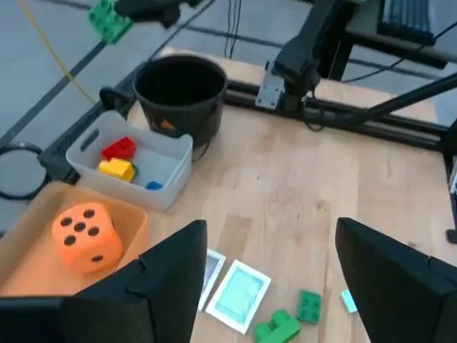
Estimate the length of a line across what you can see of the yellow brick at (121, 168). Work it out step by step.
Physical span: about 6.3 cm
Edge pixels: (100, 162), (135, 173)
Apparent span = sqrt((135 - 100)^2 + (173 - 162)^2) = 37 px
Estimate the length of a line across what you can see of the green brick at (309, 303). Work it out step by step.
Physical span: about 4.4 cm
Edge pixels: (307, 321), (312, 291)
Apparent span = sqrt((312 - 307)^2 + (321 - 291)^2) = 30 px
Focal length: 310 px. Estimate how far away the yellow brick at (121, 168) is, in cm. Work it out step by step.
Distance from the camera = focal length * physical span / apparent span = 310 * 6.3 / 37 = 52.8 cm
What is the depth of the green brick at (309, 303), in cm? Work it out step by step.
Distance from the camera = focal length * physical span / apparent span = 310 * 4.4 / 30 = 45.5 cm
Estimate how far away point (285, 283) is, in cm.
49.9
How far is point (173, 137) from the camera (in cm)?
59.9
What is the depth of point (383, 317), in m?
0.08
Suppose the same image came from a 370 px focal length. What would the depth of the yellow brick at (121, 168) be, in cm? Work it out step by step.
Distance from the camera = focal length * physical span / apparent span = 370 * 6.3 / 37 = 63.0 cm
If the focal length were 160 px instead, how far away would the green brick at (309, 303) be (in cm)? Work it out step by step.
Distance from the camera = focal length * physical span / apparent span = 160 * 4.4 / 30 = 23.5 cm
